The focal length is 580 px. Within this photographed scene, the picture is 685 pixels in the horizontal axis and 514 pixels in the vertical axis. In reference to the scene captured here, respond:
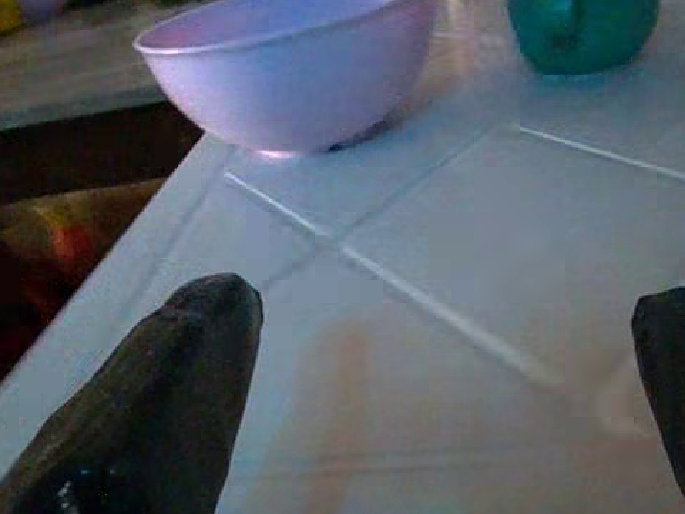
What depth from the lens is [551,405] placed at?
0.121 meters

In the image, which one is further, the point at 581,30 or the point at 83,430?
the point at 581,30

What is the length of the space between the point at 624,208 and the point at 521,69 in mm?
157

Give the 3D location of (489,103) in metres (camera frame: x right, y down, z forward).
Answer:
(0.072, -0.075, 0.277)

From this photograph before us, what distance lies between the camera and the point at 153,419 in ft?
0.216

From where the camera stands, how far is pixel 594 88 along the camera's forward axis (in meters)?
0.261

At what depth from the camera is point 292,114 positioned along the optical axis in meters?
0.232

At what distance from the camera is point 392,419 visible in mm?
130

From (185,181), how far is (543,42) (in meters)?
0.181

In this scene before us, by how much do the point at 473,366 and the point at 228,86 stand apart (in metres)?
0.145

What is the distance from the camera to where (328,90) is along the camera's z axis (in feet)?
0.742

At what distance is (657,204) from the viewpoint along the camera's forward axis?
0.173m

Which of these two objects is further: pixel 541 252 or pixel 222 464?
pixel 541 252

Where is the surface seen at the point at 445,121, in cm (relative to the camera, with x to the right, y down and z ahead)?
(4.9, -6.4, 27.0)

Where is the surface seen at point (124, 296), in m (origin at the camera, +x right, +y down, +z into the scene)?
(-0.076, 0.014, 0.206)

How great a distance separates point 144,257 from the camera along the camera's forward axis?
22.8 centimetres

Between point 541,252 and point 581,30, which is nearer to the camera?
point 541,252

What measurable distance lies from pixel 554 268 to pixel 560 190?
0.046m

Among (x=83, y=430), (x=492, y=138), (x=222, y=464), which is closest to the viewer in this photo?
(x=83, y=430)

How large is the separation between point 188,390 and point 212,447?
1.2 cm

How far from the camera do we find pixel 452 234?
189mm

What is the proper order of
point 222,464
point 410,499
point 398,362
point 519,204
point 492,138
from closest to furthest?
1. point 222,464
2. point 410,499
3. point 398,362
4. point 519,204
5. point 492,138

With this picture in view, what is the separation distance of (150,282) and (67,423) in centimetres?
15.0
